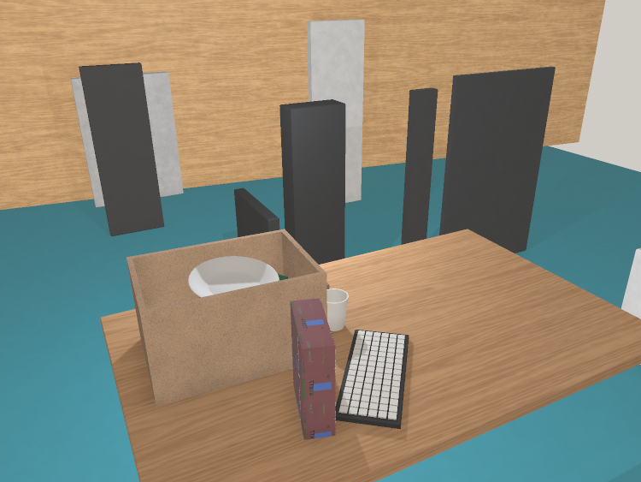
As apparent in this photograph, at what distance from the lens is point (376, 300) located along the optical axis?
146.6 centimetres

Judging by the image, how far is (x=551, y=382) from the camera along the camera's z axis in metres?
1.151

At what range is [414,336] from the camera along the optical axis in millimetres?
1311

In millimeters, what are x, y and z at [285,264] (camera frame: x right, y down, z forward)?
(-87, 60, 1361)

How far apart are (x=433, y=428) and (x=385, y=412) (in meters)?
0.096

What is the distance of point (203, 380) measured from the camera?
1.119 metres

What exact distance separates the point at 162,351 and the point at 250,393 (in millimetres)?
206

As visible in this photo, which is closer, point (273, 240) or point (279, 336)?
point (279, 336)

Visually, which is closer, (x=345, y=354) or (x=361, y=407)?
(x=361, y=407)

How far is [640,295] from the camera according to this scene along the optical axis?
7.760ft

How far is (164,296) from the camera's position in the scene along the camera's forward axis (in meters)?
1.284

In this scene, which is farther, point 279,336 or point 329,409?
point 279,336

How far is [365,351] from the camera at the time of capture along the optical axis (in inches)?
48.38

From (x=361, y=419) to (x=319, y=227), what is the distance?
5.432 ft

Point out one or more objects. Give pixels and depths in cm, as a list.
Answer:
- plate (230,275): 124.7 cm
- keyboard (373,379): 114.4 cm
- box (314,368): 94.6 cm
- cup (337,309): 129.8 cm

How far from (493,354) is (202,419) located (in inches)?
25.96

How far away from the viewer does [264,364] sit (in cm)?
116.6

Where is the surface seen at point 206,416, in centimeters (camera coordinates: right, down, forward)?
(-22.5, 34.6, 107.0)
